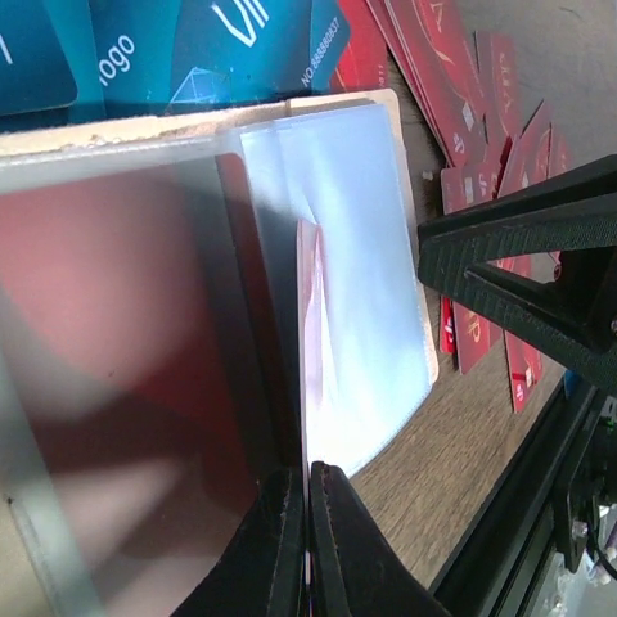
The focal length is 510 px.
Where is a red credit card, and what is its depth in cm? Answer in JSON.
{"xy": [496, 48], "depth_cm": 24.8}
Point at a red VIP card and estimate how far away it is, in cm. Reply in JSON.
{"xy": [447, 95], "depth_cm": 19.9}
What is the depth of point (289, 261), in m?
0.118
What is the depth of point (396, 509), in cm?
17.8
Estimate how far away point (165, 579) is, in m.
0.097
